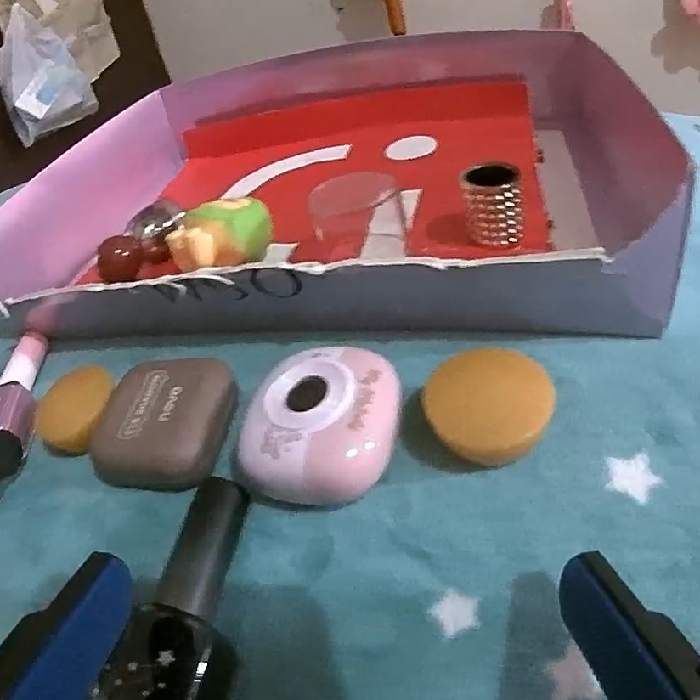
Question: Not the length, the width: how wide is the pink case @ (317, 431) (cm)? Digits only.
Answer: 4.4

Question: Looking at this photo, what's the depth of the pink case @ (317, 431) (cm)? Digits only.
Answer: 13.7

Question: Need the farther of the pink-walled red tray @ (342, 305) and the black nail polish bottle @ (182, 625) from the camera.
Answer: pink-walled red tray

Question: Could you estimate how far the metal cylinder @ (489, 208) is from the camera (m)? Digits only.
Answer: 0.192

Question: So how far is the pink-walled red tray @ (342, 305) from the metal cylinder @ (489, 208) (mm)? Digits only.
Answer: 75

